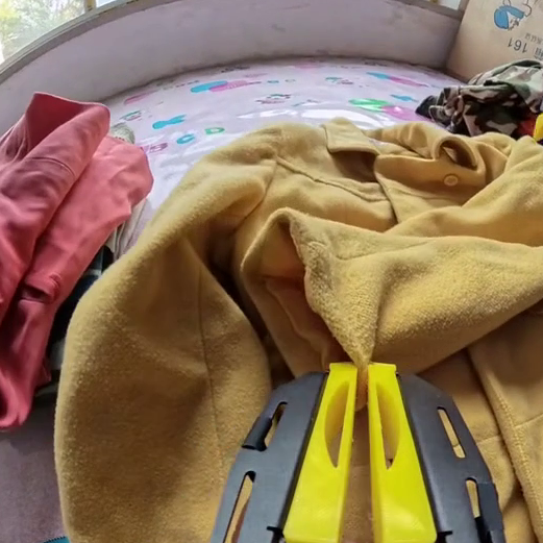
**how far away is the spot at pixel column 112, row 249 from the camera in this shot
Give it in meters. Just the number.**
0.289

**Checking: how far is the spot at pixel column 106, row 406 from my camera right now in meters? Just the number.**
0.143

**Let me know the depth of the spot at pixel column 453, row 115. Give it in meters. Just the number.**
0.534

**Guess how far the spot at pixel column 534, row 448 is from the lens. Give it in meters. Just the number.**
0.122

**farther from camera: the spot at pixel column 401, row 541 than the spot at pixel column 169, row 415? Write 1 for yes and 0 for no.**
0

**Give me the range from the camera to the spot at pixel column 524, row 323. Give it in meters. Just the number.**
0.198

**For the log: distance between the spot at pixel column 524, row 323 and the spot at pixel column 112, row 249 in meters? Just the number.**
0.404

